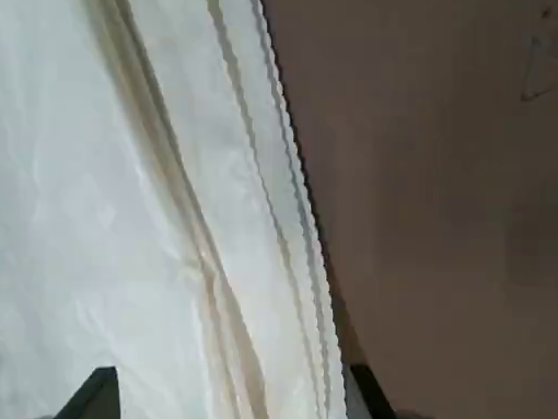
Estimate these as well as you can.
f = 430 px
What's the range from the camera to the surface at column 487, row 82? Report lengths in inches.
6.6 in

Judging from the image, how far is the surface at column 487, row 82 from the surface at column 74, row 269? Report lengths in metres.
0.278 m

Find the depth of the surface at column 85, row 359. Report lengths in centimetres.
32.6 cm

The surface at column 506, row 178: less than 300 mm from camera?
Yep

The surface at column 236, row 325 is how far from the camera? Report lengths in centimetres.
25.0 cm

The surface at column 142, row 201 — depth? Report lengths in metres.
0.247 m

